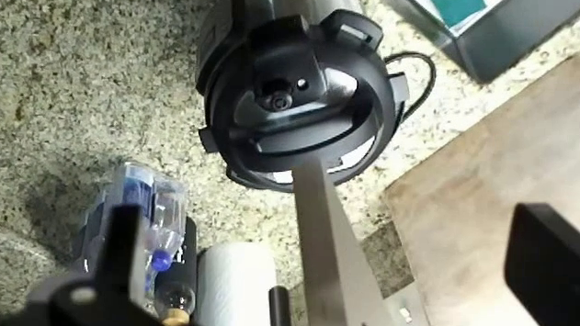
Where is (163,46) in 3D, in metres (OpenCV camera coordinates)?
(-0.192, -0.177, 1.004)

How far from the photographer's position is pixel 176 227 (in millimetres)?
1116

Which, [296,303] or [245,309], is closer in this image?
[245,309]

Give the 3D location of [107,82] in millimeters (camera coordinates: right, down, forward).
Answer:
(-288, -128, 1036)

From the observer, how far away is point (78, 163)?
1139 millimetres

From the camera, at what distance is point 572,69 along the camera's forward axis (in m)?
1.078

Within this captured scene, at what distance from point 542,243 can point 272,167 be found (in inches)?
25.70

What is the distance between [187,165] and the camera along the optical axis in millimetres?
1170

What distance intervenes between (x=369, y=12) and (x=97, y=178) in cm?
54.4

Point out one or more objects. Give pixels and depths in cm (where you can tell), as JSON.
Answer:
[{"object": "black pressure cooker", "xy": [298, 94], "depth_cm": 76.8}, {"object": "paper towel roll", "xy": [236, 295], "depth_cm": 123.1}, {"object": "leaning board", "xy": [567, 202]}]

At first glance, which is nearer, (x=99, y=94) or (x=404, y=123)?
(x=99, y=94)

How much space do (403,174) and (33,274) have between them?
0.681 metres

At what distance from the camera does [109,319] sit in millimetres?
106

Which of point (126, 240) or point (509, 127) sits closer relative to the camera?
point (126, 240)

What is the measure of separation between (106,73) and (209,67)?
27.4 centimetres

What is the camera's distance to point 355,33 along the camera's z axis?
791 millimetres

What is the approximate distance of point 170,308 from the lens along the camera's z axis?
3.666 ft

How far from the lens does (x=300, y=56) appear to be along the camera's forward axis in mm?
755
